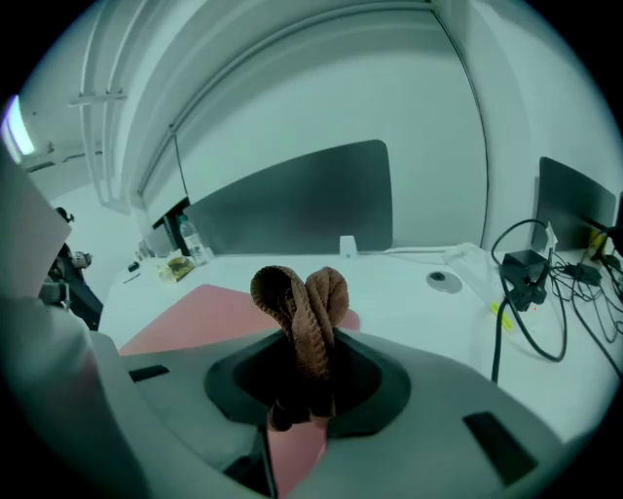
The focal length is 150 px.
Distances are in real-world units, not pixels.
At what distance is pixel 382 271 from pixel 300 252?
227mm

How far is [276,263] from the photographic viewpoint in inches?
16.29

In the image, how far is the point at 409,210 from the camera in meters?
0.48

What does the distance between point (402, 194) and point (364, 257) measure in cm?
32.8

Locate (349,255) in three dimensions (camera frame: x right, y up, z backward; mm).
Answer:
(94, -8, -355)

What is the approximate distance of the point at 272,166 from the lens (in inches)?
12.91

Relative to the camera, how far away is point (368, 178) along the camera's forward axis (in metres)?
0.27

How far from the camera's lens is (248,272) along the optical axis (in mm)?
395

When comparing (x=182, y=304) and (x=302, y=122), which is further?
(x=302, y=122)

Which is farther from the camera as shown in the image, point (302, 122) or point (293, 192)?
point (302, 122)

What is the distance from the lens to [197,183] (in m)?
0.83

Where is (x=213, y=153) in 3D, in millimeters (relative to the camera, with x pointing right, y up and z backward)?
(-578, 586, -677)

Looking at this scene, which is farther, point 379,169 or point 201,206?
point 201,206

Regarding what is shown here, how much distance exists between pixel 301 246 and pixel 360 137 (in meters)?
0.45

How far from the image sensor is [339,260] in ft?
1.18

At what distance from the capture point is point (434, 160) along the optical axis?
37.4cm

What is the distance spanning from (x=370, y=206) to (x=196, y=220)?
0.68m
